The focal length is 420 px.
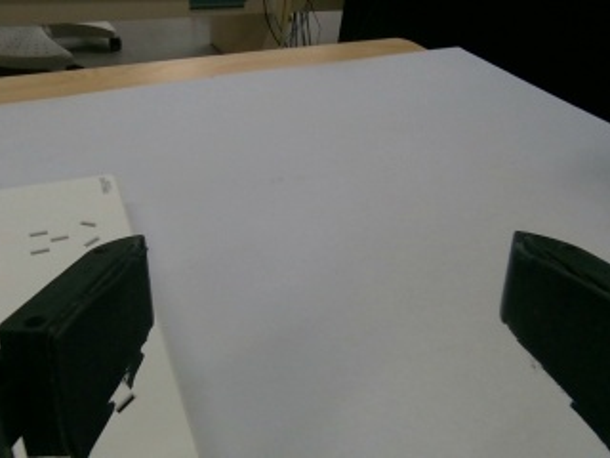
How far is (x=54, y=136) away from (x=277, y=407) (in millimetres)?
258

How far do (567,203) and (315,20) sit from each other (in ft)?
5.18

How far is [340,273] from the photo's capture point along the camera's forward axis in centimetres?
25.1

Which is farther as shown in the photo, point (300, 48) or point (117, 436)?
point (300, 48)

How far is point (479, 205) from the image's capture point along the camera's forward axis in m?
0.33

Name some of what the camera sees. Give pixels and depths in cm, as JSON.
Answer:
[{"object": "power strip", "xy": [21, 287], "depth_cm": 17.5}]

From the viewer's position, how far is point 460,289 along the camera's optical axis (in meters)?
0.26

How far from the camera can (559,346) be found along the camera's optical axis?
79 mm

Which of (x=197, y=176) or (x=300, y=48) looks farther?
(x=300, y=48)

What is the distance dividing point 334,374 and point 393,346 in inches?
1.51

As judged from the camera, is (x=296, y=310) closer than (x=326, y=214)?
Yes

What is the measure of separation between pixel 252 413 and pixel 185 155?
7.90 inches

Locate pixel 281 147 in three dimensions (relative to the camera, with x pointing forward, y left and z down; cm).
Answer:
(34.2, 2.0, -6.7)

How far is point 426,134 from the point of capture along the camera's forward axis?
0.40 meters

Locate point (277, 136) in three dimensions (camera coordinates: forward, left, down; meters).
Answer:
(0.355, 0.024, -0.079)

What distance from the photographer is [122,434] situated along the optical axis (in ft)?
0.47

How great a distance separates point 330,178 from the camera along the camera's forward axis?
32.3 centimetres

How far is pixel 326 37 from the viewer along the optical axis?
5.823 ft
